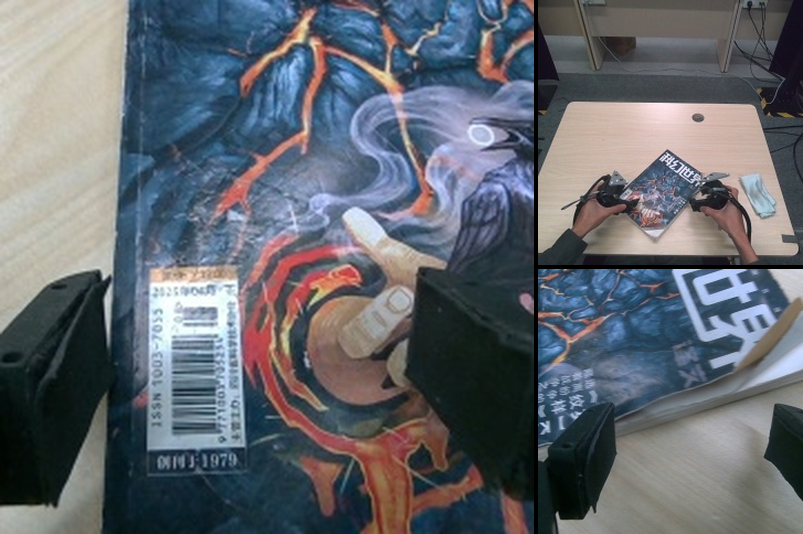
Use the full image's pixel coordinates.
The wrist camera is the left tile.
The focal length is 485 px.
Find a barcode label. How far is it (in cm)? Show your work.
Position in the image: (194, 372)
Endpoints: (196, 267), (196, 472)
Apparent span = 472 - 267 = 205 px
Real span ≈ 4.0 cm
Depth = focal length * real span / apparent span = 485 * 4.0 / 205 = 9.5 cm
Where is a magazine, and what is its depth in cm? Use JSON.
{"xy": [374, 168], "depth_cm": 11.4}
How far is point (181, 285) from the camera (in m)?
0.100
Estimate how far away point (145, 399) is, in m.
0.092
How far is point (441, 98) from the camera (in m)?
0.131
